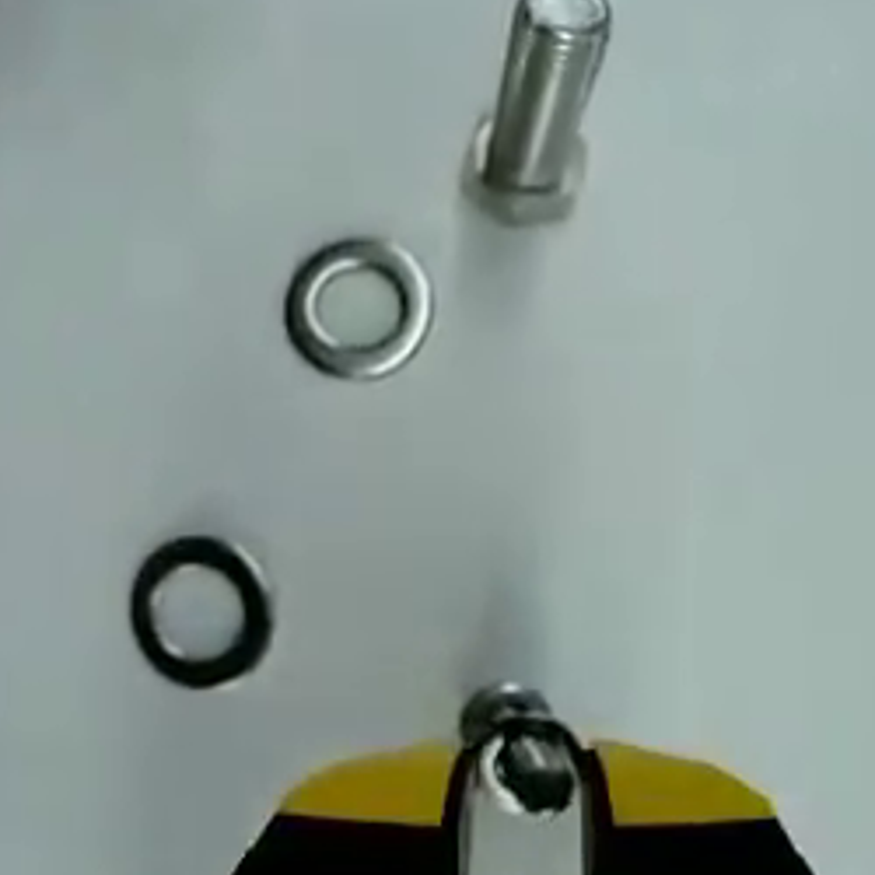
- 8.1 cm of clearance, enough for the small washer @ (386, 260)?
[A] Yes
[B] No
- A
- What distance separates the small washer @ (386, 260) from the camera?
[A] 37.5 cm
[B] 8.6 cm
[C] 17.9 cm
[D] 4.1 cm
- C
